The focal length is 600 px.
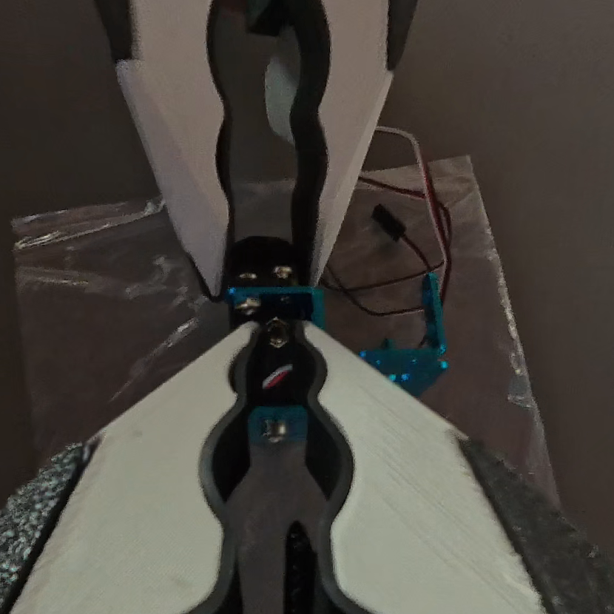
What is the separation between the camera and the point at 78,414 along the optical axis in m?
0.199

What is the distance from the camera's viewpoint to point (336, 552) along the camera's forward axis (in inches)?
2.87

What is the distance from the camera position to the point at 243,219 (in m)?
0.230

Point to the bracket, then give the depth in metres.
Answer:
[409,354], 0.161 metres

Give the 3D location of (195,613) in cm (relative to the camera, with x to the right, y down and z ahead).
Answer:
(-1.3, 3.6, 6.4)

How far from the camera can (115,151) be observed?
0.769ft

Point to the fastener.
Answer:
[274,333]

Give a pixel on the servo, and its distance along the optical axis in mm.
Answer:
[263, 262], 171 mm

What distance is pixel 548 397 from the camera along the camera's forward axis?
0.721ft

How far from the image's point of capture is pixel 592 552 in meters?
0.074

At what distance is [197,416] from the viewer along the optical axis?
0.098 meters

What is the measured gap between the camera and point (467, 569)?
7.1 centimetres

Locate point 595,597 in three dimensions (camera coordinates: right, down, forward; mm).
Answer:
(34, 35, 68)
